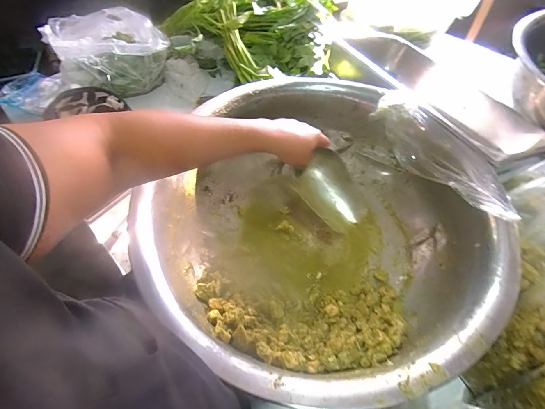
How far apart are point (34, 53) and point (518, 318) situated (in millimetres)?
2386

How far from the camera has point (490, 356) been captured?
17.48 inches

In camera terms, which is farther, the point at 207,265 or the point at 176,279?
the point at 207,265

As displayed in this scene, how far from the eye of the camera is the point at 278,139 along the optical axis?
388mm

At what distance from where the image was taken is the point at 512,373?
42.5cm

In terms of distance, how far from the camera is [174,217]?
1.800 ft

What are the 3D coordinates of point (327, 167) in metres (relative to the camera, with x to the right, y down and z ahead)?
(0.092, -0.063, 0.527)

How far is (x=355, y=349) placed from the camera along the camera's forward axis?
450 mm

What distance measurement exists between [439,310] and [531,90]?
0.60 m

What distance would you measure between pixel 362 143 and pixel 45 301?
24.35 inches

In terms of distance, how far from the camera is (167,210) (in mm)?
531

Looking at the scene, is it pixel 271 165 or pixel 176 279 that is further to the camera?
pixel 271 165

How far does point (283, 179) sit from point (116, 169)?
410 millimetres

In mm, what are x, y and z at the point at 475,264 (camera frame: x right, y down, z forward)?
(290, 84, 464)

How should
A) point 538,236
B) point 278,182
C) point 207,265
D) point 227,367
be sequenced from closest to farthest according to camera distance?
point 227,367 → point 538,236 → point 207,265 → point 278,182

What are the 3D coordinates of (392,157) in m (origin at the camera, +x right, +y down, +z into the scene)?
(0.247, -0.099, 0.654)

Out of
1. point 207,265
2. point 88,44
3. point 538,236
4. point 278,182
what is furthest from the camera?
point 88,44

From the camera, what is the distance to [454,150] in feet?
1.75

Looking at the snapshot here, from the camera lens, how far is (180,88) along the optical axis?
0.87m

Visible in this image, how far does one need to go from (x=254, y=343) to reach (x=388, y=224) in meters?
0.37

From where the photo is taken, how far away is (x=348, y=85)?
629 millimetres

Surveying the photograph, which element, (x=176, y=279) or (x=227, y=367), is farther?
(x=176, y=279)

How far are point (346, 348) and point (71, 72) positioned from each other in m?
0.99
